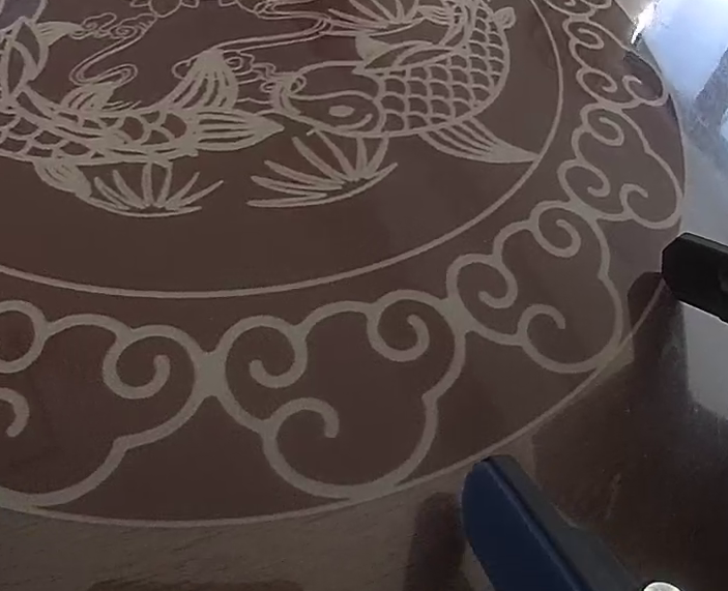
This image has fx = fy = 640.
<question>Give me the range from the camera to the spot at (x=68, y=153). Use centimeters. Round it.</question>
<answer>15 cm</answer>
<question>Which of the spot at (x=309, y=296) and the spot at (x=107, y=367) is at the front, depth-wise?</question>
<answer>the spot at (x=107, y=367)</answer>
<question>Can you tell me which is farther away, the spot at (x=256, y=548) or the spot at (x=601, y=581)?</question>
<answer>the spot at (x=256, y=548)</answer>
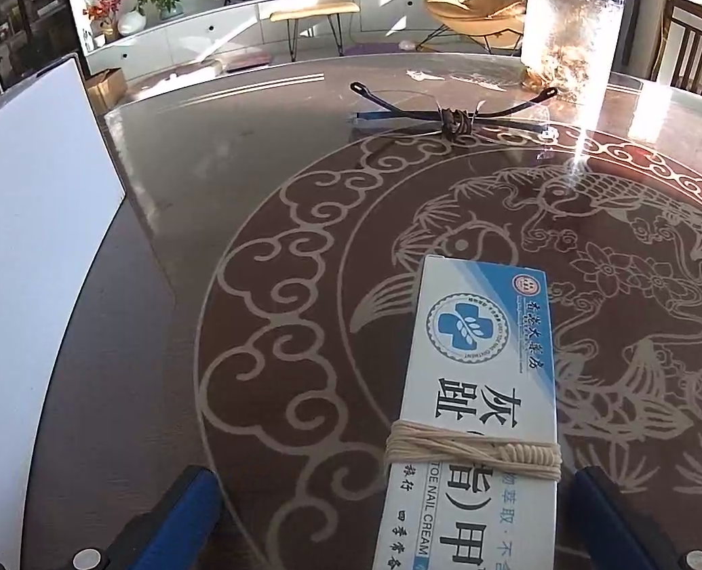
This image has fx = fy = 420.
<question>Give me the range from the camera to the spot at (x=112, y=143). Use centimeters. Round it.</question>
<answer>32 cm</answer>
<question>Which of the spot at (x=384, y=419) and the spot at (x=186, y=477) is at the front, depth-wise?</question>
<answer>the spot at (x=186, y=477)</answer>
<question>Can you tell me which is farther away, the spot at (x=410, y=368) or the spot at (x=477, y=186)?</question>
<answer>the spot at (x=477, y=186)</answer>
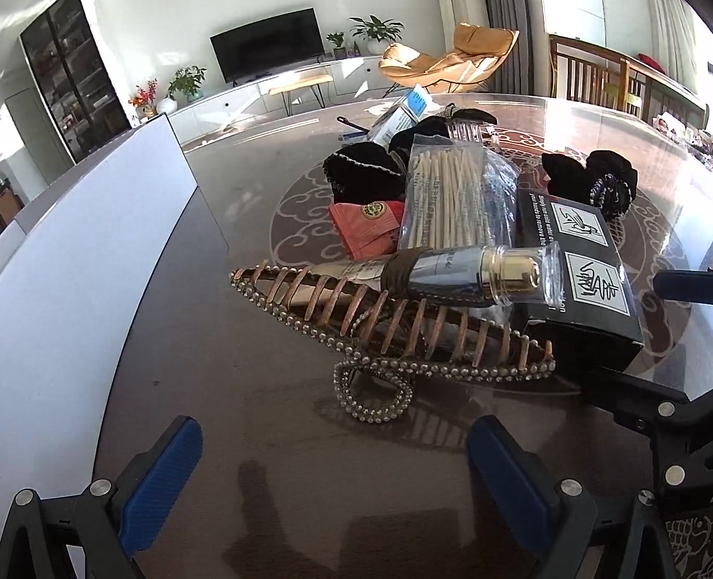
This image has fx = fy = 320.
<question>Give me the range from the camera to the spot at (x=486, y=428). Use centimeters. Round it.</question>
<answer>9 cm</answer>
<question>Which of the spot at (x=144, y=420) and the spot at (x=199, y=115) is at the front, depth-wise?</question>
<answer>the spot at (x=144, y=420)</answer>
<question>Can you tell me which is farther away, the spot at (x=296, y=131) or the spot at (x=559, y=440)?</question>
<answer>the spot at (x=296, y=131)</answer>
